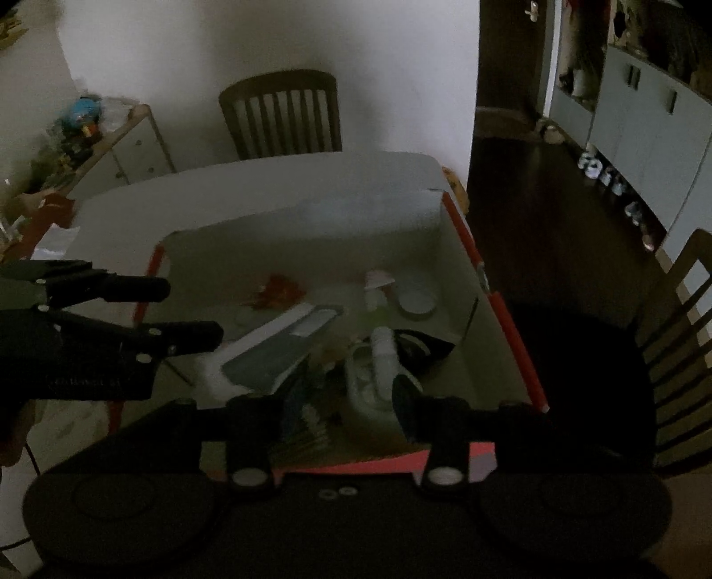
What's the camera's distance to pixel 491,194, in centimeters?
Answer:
Approx. 163.2 centimeters
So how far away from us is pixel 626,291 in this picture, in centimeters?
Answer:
Approx. 116.4 centimeters
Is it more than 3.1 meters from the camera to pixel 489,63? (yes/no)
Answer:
No
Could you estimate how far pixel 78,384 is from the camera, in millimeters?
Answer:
Approx. 93 millimeters
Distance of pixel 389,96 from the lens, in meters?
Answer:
Approx. 1.029 meters
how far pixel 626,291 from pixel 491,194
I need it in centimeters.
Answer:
Approx. 89.3 centimeters
